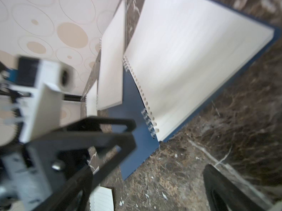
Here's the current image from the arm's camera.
depth of the spiral binding at pixel (149, 123) (meters) ... 0.19
